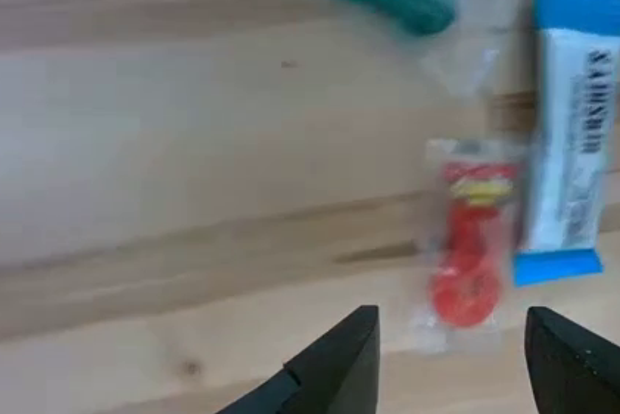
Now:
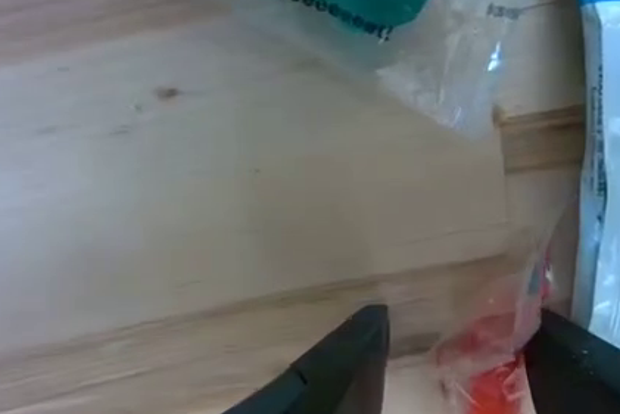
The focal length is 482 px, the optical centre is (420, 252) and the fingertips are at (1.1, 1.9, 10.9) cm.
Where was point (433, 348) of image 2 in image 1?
[421, 250]
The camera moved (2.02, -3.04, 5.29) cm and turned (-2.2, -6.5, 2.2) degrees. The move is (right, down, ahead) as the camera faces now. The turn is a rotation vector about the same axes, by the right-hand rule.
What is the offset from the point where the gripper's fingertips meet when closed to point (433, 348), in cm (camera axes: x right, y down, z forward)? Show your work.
In image 1: (421, 250)
Lens distortion: small
With the camera's turn undone = (421, 250) rotated by (2.2, 6.5, -2.2) degrees = (476, 230)
Disparity in y = 230 − 348 = -118 px
Pixels from centre = 230 − 252 = -22 px
Depth = (focal length × move down − pixels from centre × move ahead) ÷ disparity = (482 × (-3.04) − (-22) × 5.29) ÷ (-118) = (-1465.28 − (-116.38)) ÷ (-118) = -1348.9 ÷ (-118) = 11.4 cm
Right of the camera = (x − centre x) × depth ÷ focal length = (433 − 420) × 11.4 ÷ 482 = 0.3 cm
Down from the camera = (y − centre y) × depth ÷ focal length = (348 − 252) × 11.4 ÷ 482 = 2.3 cm
Offset = (right, down, depth) − fingertips = (0.3, 2.3, 11.4) − (1.1, 1.9, 10.9) = (-0.8, 0.4, 0.5) cm
If I closed now, would that point be between the fingertips? yes
